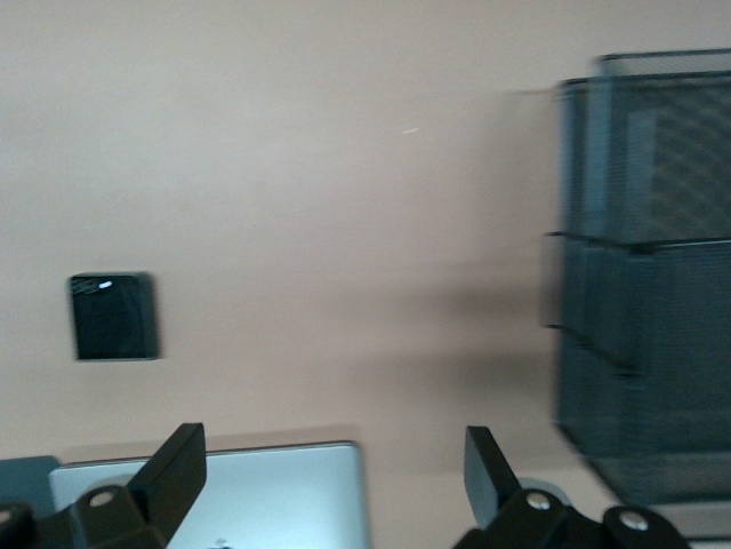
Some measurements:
> Toward the closed grey laptop in the image: is the small squarish black phone moved up or down?
down
> Horizontally in the photo, is the path from the closed grey laptop to the small squarish black phone to the right or to the left?
left
